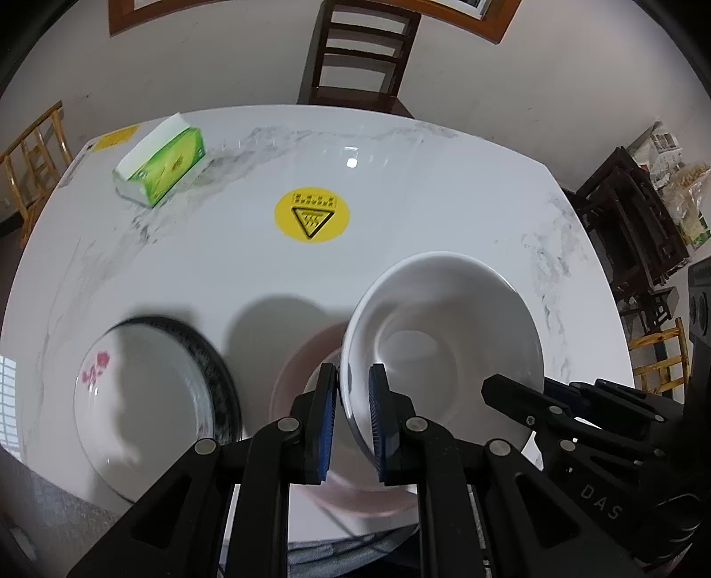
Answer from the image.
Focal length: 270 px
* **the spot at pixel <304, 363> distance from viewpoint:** 18.7 cm.
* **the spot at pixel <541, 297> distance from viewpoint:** 37.5 cm.
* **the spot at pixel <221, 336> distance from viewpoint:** 25.9 cm.
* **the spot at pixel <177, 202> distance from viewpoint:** 31.3 cm.
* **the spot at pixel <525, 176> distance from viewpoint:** 53.8 cm.
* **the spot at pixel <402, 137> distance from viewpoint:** 47.1 cm.
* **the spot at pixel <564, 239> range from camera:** 46.7 cm.
